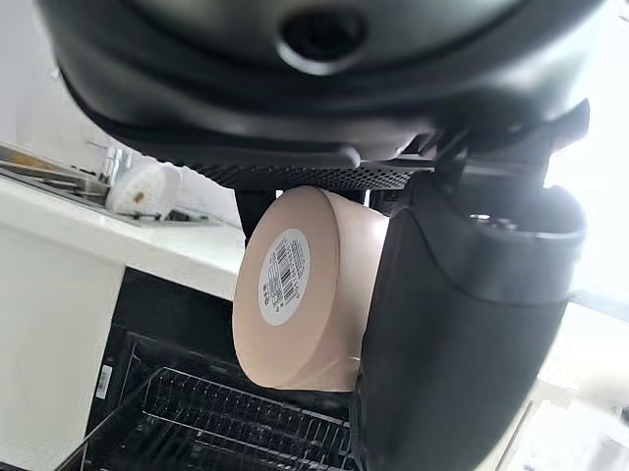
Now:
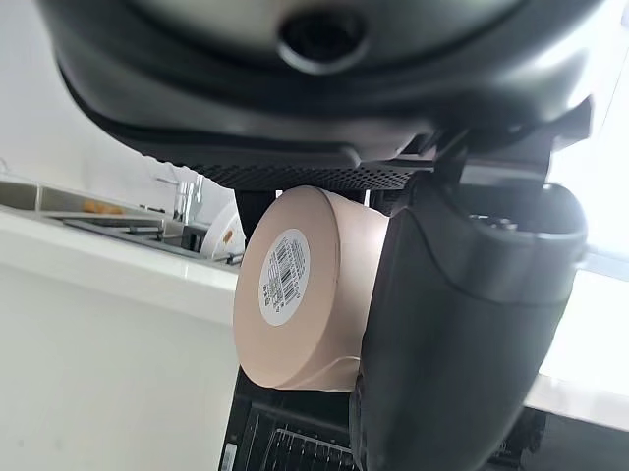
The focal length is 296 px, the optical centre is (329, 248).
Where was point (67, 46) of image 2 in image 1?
on the gripper
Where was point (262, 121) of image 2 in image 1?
on the gripper
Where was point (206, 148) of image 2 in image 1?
on the gripper
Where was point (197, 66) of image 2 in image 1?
on the gripper
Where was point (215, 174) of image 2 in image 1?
on the gripper
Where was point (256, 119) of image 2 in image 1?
on the gripper
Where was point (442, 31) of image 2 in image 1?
on the gripper
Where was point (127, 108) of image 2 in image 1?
on the gripper
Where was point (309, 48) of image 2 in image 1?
on the gripper
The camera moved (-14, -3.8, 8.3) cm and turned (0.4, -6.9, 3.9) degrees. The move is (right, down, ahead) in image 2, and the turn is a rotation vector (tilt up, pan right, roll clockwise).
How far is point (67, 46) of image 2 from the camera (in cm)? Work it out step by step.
Same point in image 1: it moves with the camera, so can't triangulate
Estimated depth ≈ 4.5 cm
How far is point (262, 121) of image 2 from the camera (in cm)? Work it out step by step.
Same point in image 1: it moves with the camera, so can't triangulate
Estimated depth ≈ 5.3 cm
